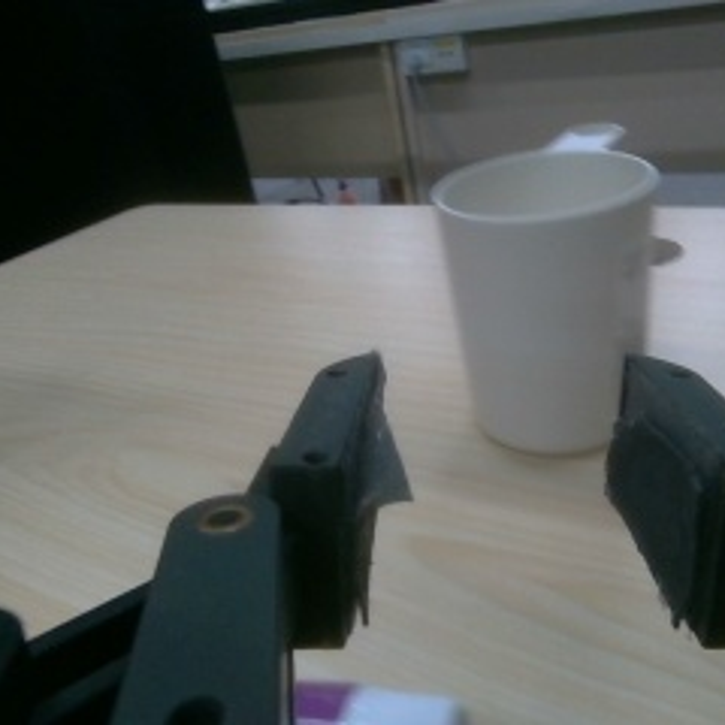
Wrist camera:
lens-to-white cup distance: 0.22 m.
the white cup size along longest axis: 0.12 m.
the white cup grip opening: 0.07 m.
